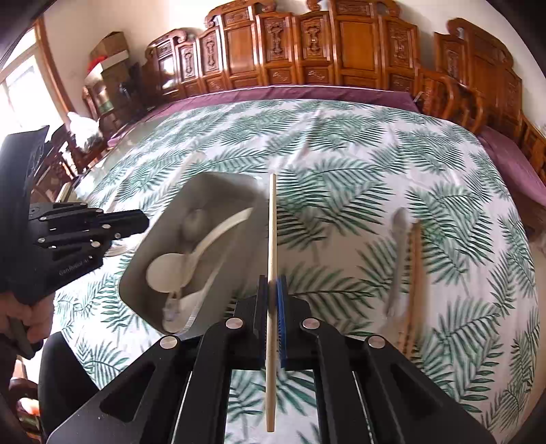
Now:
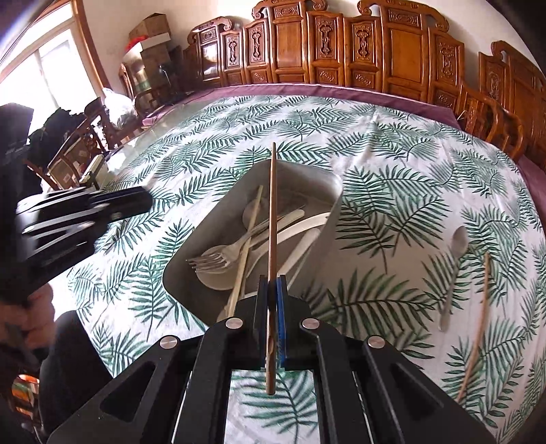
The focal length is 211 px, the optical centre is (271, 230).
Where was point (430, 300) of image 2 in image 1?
[368, 287]
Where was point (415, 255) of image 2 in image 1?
[349, 244]
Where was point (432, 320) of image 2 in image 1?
[372, 307]
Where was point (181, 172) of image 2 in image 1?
[137, 192]
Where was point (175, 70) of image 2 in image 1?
[136, 87]
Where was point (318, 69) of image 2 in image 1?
[271, 71]
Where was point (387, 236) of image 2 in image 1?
[319, 229]
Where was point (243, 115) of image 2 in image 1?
[192, 129]
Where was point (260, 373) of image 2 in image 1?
hidden
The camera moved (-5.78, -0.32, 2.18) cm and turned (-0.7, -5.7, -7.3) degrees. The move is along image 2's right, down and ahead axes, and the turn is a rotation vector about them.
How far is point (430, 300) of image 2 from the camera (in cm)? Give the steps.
Match in image 1: (368, 287)
Lens distortion: too large to triangulate
Depth: about 17.2 cm
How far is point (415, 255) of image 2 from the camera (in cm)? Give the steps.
Match in image 1: (349, 244)
Lens distortion: too large to triangulate
Depth: about 20.7 cm
